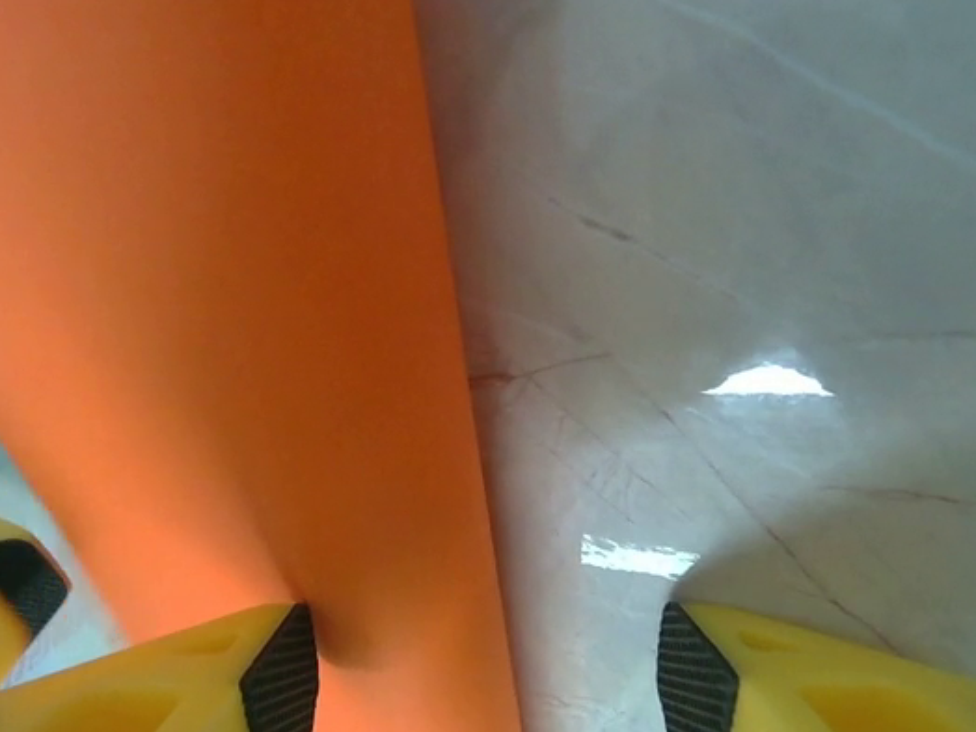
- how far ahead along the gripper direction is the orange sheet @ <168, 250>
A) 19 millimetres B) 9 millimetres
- A
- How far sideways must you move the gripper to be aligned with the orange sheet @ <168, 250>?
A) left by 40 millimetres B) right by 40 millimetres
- A
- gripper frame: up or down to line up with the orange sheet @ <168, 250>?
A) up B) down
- A
